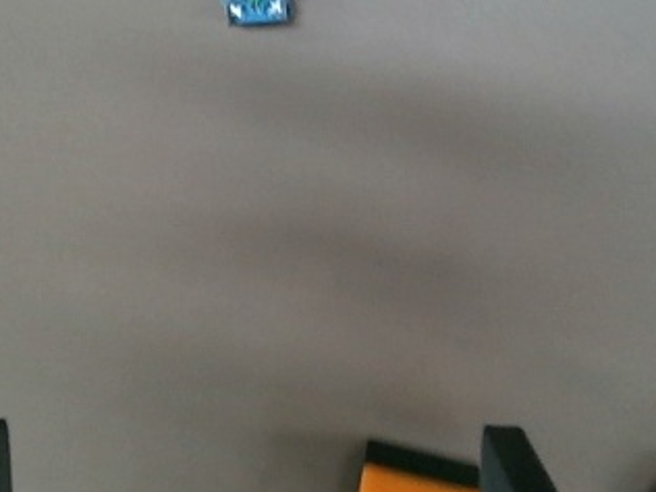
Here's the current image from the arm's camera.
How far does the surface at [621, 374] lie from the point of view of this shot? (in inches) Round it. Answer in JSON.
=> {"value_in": 19}
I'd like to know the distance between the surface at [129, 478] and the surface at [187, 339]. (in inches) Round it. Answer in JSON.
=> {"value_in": 4}
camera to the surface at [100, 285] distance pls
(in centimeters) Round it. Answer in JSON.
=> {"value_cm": 50}
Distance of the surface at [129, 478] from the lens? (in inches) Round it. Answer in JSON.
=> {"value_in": 21}
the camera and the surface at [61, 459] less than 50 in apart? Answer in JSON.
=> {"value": true}
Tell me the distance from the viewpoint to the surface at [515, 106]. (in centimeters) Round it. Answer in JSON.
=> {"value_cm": 44}
